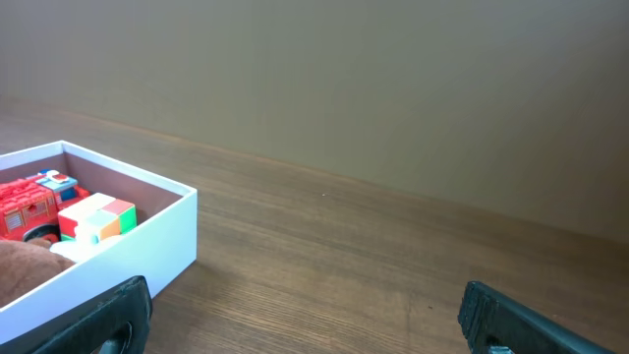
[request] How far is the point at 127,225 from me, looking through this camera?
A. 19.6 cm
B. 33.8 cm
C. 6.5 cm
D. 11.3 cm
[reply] B
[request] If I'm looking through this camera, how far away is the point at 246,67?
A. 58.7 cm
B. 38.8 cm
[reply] A
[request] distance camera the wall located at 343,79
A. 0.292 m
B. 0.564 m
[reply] B
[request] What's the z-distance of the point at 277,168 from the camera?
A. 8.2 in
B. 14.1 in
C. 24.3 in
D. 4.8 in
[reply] C
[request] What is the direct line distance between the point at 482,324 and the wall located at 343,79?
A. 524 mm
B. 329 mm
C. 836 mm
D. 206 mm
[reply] A
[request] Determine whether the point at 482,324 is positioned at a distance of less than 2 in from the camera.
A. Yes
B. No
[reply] B
